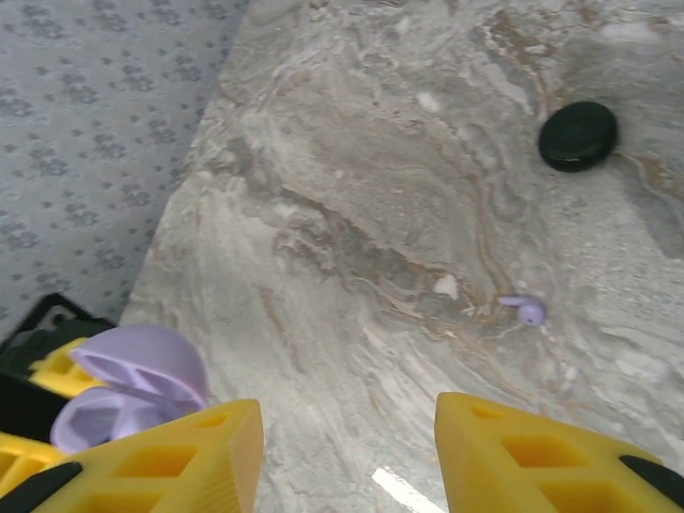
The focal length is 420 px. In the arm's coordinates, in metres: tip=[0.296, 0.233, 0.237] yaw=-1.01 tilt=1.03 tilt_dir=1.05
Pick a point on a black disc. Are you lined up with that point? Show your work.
Black disc: pixel (577, 135)
Going straight down, the gripper lands at: (573, 425)
Offset right in the image ≈ 0.048 m
Offset up in the image ≈ 0.179 m
Image right, in the arm's axes = (cos(yaw), sin(yaw)) = (cos(-1.01), sin(-1.01)) = (0.532, -0.847)
Image up, in the arm's axes = (-sin(yaw), cos(yaw)) = (0.847, 0.532)
Move = offset right * image right + offset up * image up = 0.048 * (0.532, -0.847) + 0.179 * (0.847, 0.532) = (0.177, 0.055) m
New position = tip + move = (0.296, 0.233) + (0.177, 0.055) = (0.473, 0.288) m
Distance to move = sqrt(0.177^2 + 0.055^2) = 0.185 m
Lined up (within 0.02 m)? 0.185 >= 0.02, so no
